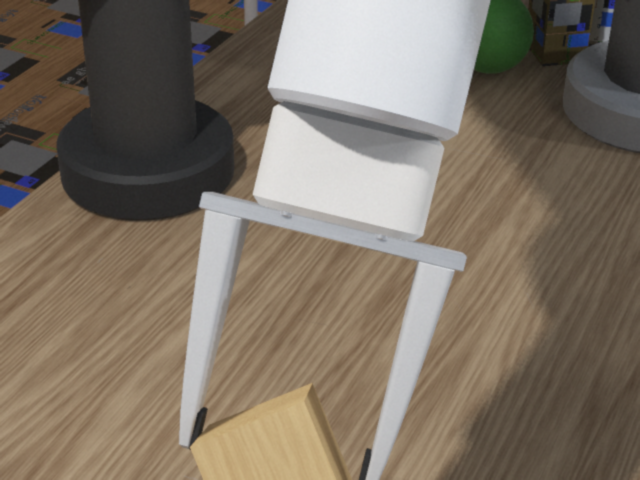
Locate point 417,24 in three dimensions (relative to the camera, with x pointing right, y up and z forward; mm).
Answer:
(32, 70, 400)

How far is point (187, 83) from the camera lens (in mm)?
812

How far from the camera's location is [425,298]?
418 mm

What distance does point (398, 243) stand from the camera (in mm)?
424

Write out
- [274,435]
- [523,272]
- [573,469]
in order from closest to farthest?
[274,435]
[573,469]
[523,272]

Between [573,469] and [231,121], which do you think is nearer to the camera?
[573,469]

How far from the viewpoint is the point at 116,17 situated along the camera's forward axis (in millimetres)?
761

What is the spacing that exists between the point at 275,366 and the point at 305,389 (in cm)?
25.5

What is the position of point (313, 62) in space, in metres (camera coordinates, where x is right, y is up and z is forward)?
(-0.002, 0.059, 0.405)

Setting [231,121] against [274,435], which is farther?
[231,121]

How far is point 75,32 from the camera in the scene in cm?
282.8

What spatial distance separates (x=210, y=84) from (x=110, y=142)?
18.1 centimetres

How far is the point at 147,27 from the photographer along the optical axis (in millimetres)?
767

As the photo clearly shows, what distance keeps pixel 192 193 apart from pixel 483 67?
0.29m

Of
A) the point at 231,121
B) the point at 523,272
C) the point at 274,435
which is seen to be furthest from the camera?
the point at 231,121

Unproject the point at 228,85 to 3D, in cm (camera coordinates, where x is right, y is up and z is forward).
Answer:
(-7.3, 12.4, 98.1)

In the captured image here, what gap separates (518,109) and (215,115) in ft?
0.80

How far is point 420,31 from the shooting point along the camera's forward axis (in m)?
0.40

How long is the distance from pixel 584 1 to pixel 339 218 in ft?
2.05

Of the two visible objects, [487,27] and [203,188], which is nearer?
[203,188]

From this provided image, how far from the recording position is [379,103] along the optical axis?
400 mm

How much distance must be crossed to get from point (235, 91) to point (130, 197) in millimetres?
197

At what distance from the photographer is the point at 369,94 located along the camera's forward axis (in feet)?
1.31
